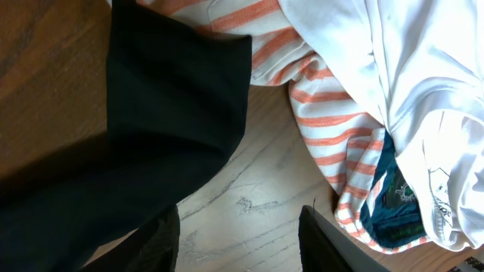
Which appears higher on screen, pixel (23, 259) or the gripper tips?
the gripper tips
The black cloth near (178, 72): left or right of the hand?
left
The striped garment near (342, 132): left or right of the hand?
right
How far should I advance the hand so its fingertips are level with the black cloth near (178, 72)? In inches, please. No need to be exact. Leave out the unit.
4
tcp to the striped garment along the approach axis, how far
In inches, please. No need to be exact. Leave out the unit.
5
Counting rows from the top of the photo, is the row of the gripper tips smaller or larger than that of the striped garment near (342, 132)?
larger
